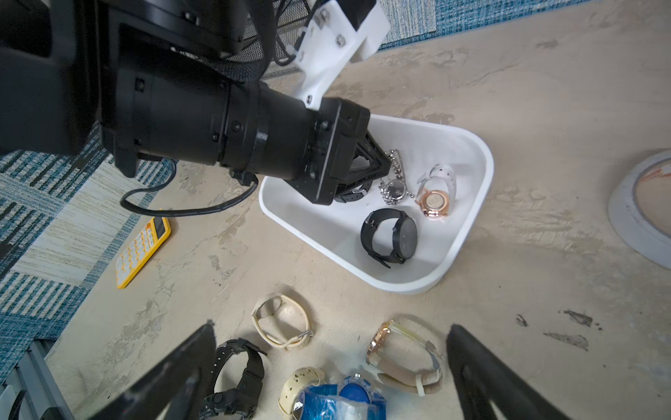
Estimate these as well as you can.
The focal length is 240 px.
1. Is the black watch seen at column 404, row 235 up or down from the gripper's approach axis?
down
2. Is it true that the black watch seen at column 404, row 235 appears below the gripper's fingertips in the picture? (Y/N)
N.
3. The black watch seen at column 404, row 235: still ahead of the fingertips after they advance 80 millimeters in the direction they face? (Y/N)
Y.
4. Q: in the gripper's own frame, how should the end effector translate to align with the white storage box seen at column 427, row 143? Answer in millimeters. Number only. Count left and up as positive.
(-106, +29)
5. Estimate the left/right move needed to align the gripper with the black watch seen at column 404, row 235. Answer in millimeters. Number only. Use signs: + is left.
-72
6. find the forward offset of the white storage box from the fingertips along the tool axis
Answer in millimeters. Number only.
207
